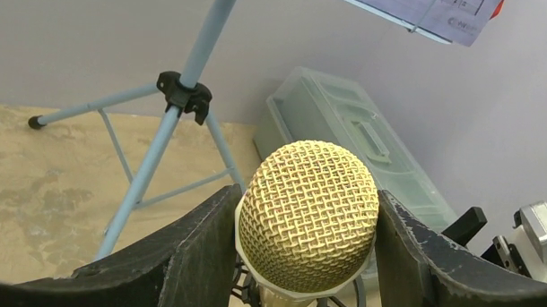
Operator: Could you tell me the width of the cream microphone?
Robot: 4.7 cm
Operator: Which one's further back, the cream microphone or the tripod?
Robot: The tripod
